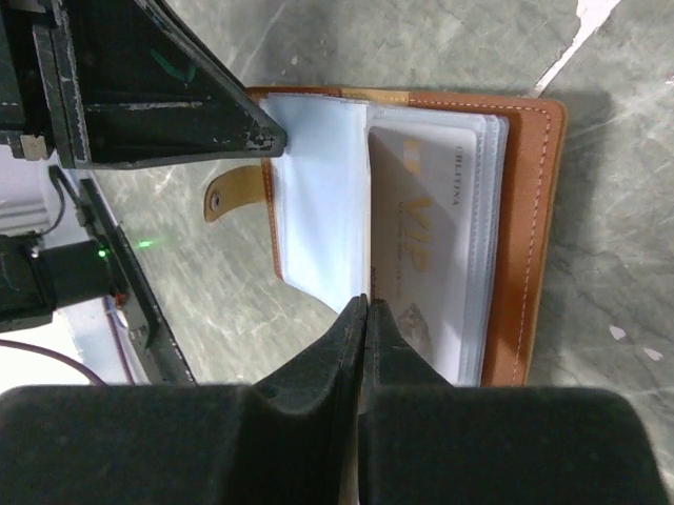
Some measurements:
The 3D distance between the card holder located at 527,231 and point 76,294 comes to 47.6 centimetres.
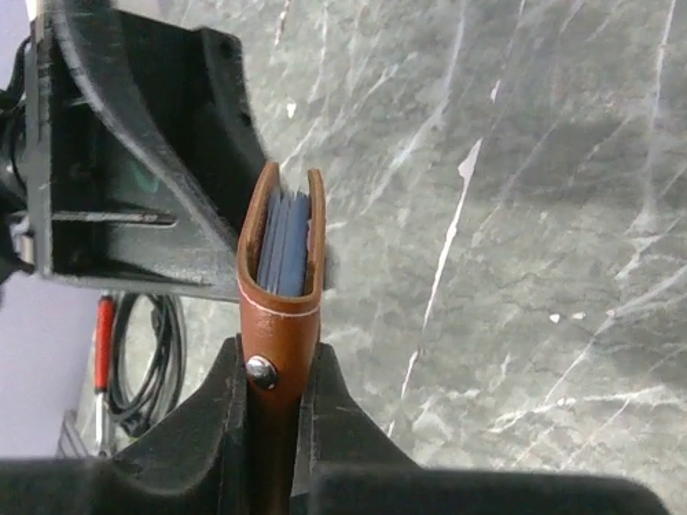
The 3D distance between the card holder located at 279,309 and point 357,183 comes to 27.5 centimetres.
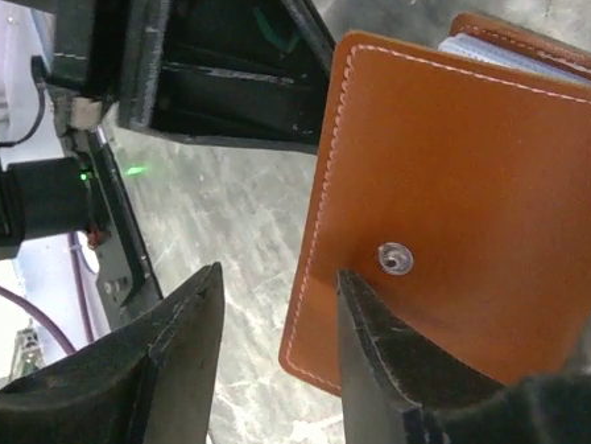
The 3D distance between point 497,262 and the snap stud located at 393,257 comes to 2.4 centimetres.
